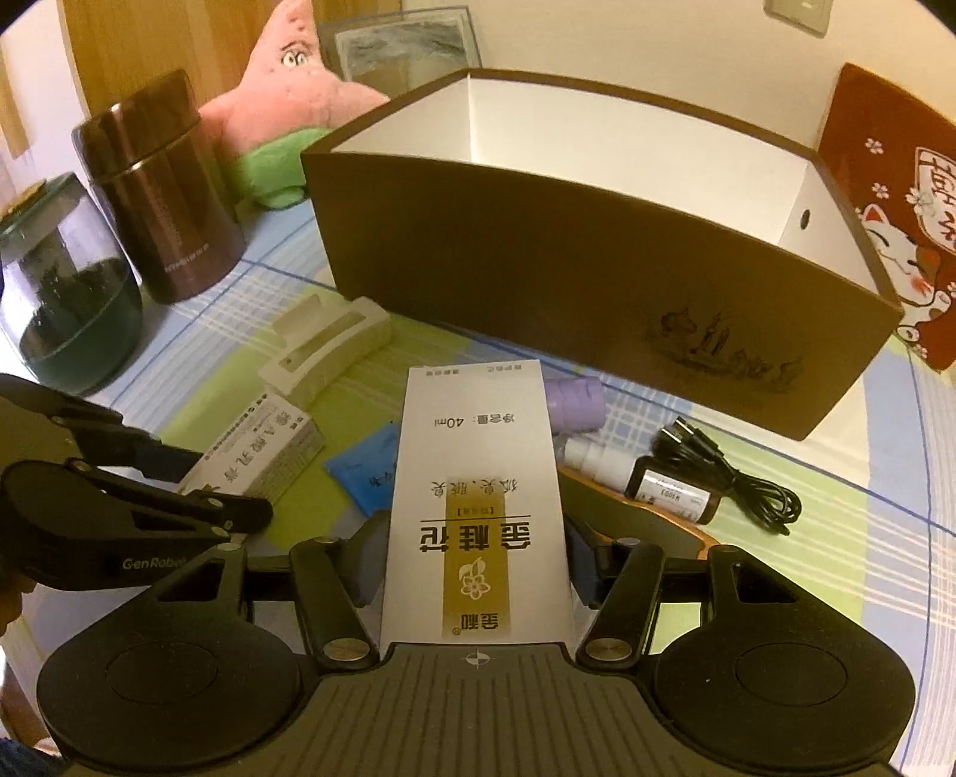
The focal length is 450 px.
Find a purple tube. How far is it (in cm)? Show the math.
Position in the image: (575, 400)
Endpoints: (572, 378), (580, 431)
Span in pixels = √((580 - 572)² + (431 - 378)²) = 54 px
True span ≈ 2.8 cm
Depth = focal length · true span / span in pixels = 450 · 2.8 / 54 = 23.3 cm
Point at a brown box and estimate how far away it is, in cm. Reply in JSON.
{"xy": [665, 244], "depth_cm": 18.0}
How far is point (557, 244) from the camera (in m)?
0.21
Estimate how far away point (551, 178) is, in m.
0.18
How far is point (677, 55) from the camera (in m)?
0.40
